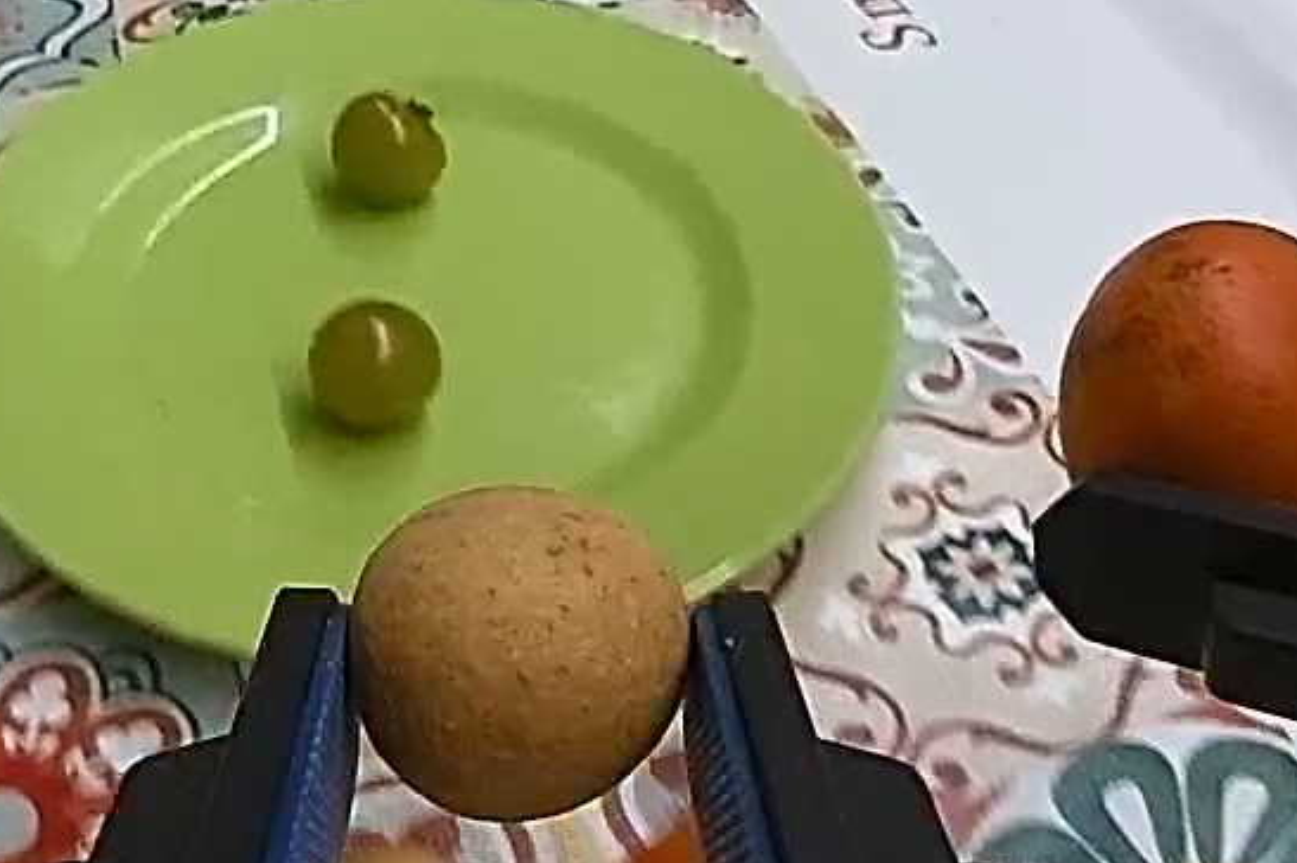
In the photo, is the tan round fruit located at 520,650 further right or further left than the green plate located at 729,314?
left
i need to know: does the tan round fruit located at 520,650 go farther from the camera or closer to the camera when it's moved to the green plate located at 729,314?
farther
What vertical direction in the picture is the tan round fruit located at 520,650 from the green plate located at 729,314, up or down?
down
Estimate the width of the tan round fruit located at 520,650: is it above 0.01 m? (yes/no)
yes
